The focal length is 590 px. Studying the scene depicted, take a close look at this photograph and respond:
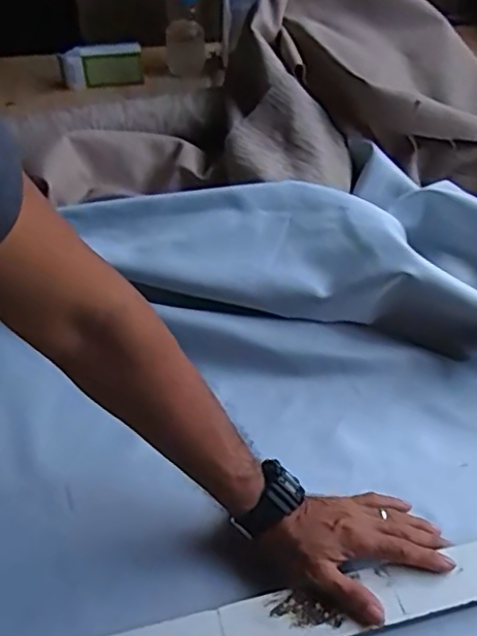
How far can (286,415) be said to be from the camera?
65.6cm

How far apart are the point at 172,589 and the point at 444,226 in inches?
22.63

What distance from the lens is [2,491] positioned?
59.5 cm

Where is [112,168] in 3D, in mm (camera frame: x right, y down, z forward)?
(-194, -225, 950)

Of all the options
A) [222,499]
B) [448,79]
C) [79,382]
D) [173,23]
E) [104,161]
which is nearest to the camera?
[79,382]

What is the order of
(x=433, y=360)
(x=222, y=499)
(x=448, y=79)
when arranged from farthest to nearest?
(x=448, y=79) → (x=433, y=360) → (x=222, y=499)

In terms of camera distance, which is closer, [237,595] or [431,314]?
[237,595]

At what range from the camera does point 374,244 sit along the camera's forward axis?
2.238 ft

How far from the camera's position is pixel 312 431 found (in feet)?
2.11

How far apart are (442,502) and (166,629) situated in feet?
0.98

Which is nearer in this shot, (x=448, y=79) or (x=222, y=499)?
(x=222, y=499)

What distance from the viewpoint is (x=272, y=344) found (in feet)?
2.30

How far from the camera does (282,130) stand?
91.8 cm

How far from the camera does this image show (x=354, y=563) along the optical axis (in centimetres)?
48.8

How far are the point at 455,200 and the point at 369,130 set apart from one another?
8.70 inches

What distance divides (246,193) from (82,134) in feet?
1.11

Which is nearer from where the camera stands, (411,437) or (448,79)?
(411,437)

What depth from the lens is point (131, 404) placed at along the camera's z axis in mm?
444

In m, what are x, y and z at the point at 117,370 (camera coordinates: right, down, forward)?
(-0.087, 0.040, 0.427)

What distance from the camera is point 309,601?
18.69 inches

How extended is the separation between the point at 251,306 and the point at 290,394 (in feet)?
0.38

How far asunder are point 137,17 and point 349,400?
42.55 inches

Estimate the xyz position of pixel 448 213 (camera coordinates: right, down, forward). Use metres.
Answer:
(0.276, -0.132, 0.792)
